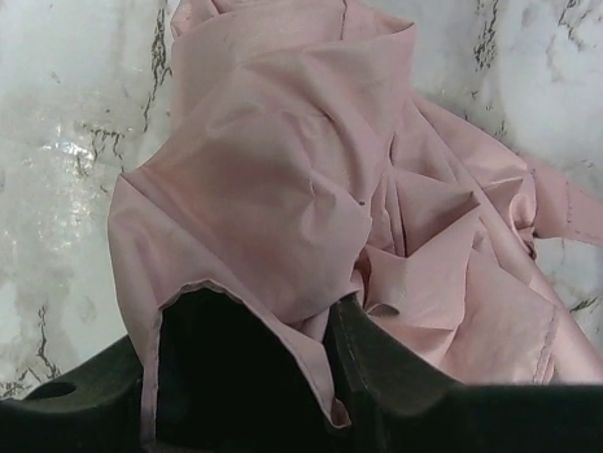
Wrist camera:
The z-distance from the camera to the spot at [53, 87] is 5.6 in.
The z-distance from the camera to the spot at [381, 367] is 3.0 in.
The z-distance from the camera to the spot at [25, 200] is 5.9 in.
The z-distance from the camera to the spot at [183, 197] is 3.8 in.
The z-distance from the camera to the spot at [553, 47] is 6.2 in.
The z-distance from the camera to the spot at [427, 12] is 5.8 in.
